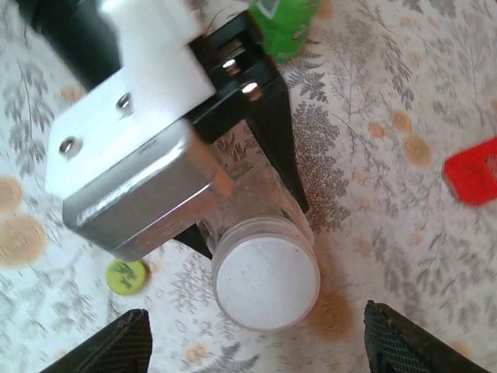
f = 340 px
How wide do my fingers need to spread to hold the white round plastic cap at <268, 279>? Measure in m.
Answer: 0.037
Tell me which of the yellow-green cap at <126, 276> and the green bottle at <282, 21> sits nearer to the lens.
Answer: yellow-green cap
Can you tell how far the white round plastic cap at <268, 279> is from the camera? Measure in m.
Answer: 0.117
